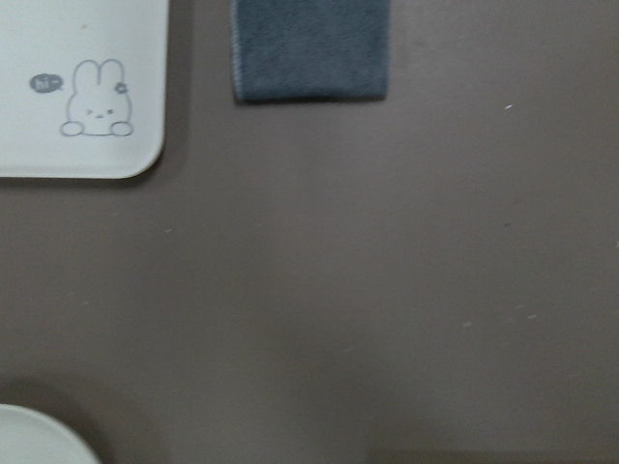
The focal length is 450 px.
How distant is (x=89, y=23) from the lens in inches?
14.35

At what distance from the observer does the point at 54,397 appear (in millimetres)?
361

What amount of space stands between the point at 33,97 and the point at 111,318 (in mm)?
192

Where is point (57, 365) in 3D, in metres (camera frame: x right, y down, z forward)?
(-0.205, 0.110, 0.362)

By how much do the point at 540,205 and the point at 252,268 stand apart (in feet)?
0.76

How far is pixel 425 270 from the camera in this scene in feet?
1.16

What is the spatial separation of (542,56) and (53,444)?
1.632 ft

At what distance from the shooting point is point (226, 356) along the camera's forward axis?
1.177 ft

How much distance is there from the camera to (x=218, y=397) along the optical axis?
14.10 inches

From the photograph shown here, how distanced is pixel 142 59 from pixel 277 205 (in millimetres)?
161

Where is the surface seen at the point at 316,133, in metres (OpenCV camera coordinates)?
(0.005, -0.078, 0.359)

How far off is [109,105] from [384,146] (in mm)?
224

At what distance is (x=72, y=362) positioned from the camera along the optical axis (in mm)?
362

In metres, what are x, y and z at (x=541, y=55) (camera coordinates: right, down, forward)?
(0.183, -0.139, 0.355)

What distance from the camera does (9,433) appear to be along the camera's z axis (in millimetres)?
358

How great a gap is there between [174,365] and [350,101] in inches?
10.07

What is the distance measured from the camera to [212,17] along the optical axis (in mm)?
364

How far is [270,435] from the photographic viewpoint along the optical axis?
0.36 m
